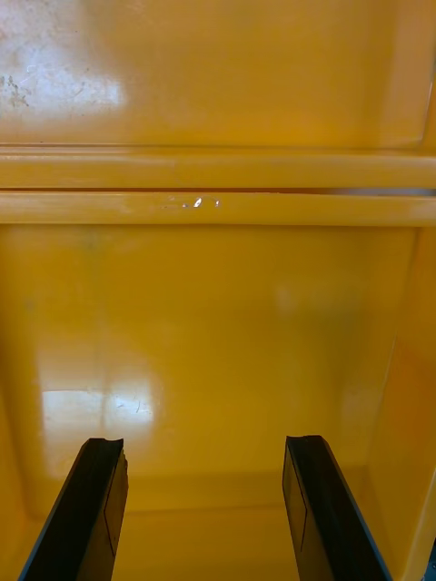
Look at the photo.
Tell me whether the spot at (315, 162) is closer to the camera than the spot at (221, 499). Answer yes or no.
Answer:
Yes.
Depth to the yellow bin at (218, 300), please.
Answer:
0.256 m or so.
How much distance separates the camera from the spot at (113, 186)?
Answer:
Depth: 0.163 m.
What's the depth to the spot at (403, 315)?
Answer:
That's 0.268 m.
how far away is the spot at (196, 309) from the camera in this shot
Answer:
The depth is 0.257 m.
What is the distance between the camera and the spot at (138, 434)?
Answer:
Somewhere near 0.291 m.
Report the depth value at the spot at (406, 560).
Answer:
I'd estimate 0.278 m.
